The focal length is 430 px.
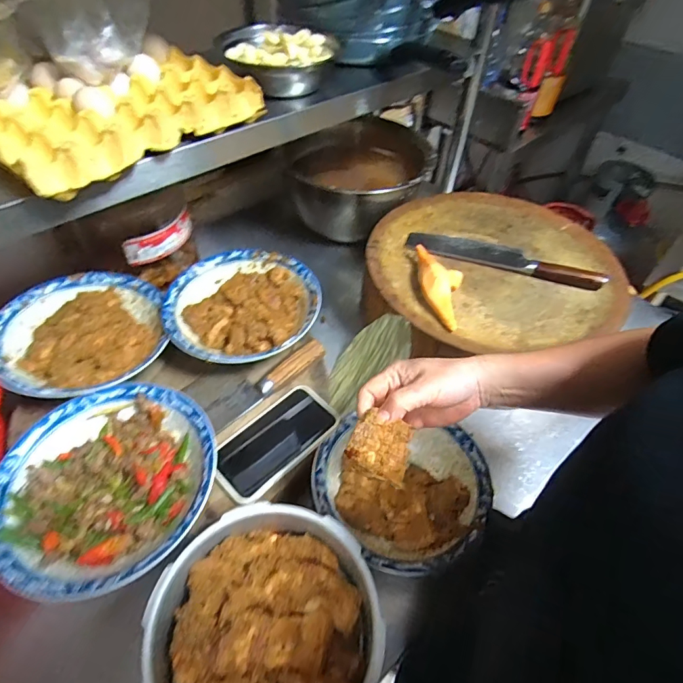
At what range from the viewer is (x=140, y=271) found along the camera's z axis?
2.313 feet

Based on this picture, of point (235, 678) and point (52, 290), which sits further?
point (52, 290)

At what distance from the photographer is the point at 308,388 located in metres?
0.568

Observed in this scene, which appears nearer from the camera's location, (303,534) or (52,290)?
(303,534)

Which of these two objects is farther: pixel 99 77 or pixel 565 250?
pixel 565 250

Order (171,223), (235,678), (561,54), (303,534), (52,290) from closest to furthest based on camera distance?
(235,678)
(303,534)
(52,290)
(171,223)
(561,54)

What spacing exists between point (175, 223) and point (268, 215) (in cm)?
36.4

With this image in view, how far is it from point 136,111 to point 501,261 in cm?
55.6

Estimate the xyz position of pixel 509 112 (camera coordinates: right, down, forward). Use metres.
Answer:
(0.424, -0.579, 1.094)

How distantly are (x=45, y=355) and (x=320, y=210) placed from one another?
1.734ft

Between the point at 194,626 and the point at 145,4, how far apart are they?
69.8 centimetres

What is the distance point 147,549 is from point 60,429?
0.540 ft

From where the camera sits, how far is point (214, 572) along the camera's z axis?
0.396m

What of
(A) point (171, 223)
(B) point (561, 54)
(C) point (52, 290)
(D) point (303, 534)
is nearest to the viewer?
(D) point (303, 534)

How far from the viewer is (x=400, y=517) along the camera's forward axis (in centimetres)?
51.8

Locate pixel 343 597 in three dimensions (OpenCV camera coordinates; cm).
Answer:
(0.2, 24.5, 41.3)

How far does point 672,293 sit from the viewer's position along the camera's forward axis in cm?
119.0

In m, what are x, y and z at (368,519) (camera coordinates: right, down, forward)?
(0.032, 0.211, 0.513)

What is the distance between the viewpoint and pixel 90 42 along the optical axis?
495mm

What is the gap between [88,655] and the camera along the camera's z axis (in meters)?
0.468

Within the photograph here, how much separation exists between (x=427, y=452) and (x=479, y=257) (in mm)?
330

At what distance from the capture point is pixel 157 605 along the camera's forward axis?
36.5 cm

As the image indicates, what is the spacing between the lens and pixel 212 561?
15.92 inches
